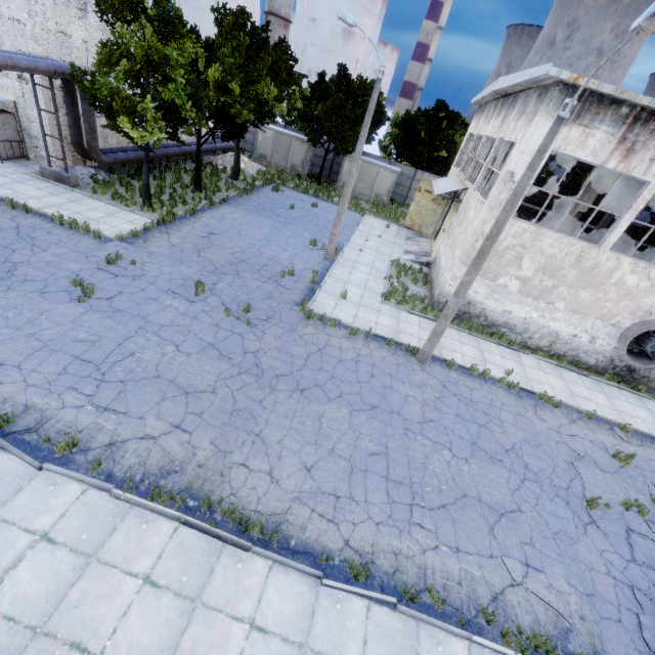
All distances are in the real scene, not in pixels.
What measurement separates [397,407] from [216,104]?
62.5 ft

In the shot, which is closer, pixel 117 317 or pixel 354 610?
pixel 354 610

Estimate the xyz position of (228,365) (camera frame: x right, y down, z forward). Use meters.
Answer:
(-3.09, 1.20, 10.23)

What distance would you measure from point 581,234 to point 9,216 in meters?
39.4

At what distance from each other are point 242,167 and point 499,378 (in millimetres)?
27382

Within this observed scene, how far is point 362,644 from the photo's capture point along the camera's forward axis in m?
5.79

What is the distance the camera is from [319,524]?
284 inches

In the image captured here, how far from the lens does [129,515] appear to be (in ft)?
21.0

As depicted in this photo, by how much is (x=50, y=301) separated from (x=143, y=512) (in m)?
7.89

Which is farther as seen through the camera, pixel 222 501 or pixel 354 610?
pixel 222 501

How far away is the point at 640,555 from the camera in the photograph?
8.66 metres

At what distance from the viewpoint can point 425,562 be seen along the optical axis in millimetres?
7152

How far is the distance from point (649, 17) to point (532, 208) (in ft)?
79.9

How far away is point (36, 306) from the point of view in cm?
1010

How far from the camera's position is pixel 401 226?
28688mm

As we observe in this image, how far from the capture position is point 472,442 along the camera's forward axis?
408 inches

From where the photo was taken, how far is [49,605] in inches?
204

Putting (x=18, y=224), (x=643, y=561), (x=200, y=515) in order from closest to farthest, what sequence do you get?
(x=200, y=515) < (x=643, y=561) < (x=18, y=224)

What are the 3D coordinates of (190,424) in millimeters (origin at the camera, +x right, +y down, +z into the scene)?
(-3468, 2455, 8312)

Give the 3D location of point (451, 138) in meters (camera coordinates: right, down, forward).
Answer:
(13.05, -19.82, 34.38)

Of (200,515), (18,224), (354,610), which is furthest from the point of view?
(18,224)

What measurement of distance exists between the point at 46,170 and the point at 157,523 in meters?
19.8
